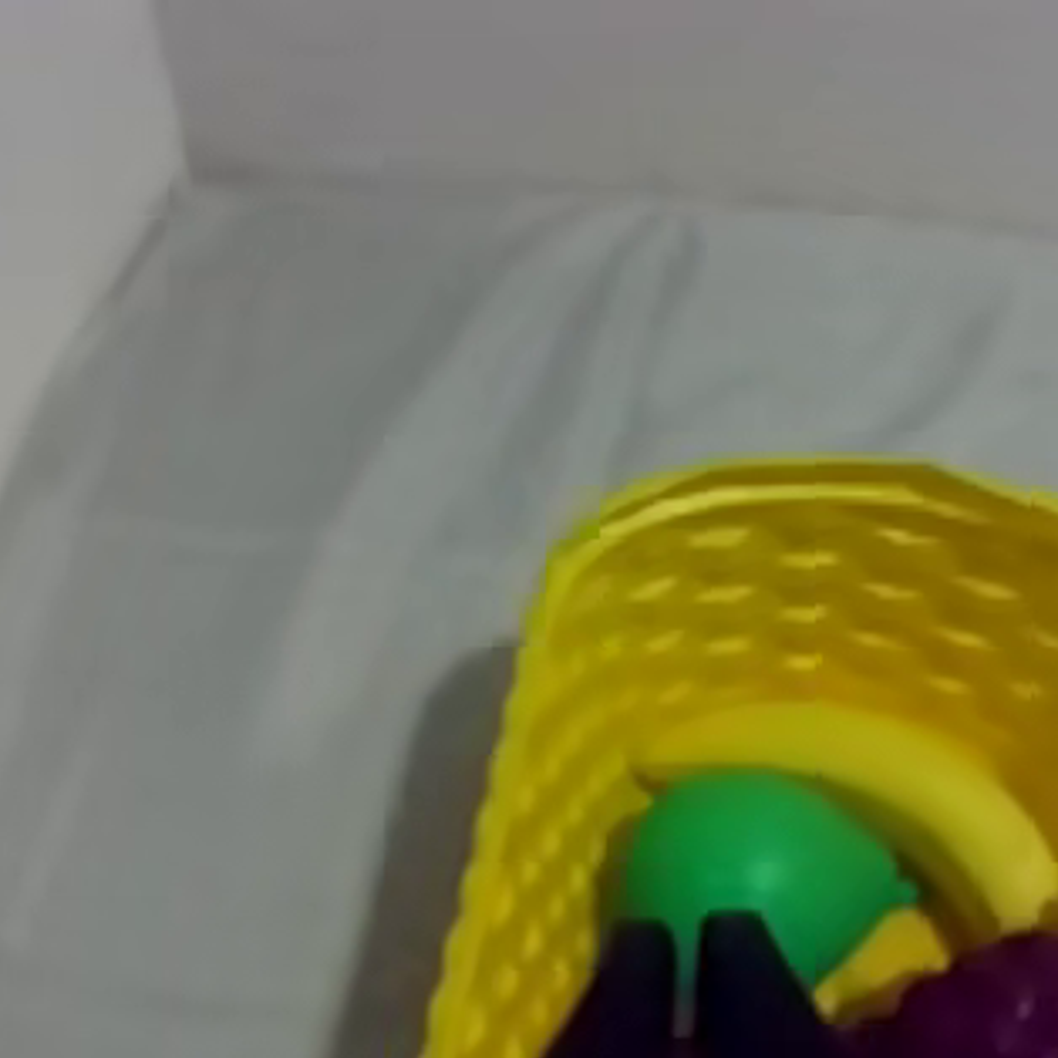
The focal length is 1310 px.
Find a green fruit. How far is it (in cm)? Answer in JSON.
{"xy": [742, 847], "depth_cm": 35.1}
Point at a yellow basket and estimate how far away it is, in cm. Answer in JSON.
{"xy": [908, 591], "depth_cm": 37.8}
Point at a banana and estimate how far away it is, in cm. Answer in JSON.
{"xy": [972, 844], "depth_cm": 36.8}
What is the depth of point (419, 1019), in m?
0.373
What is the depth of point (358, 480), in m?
0.500
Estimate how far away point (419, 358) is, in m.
0.537
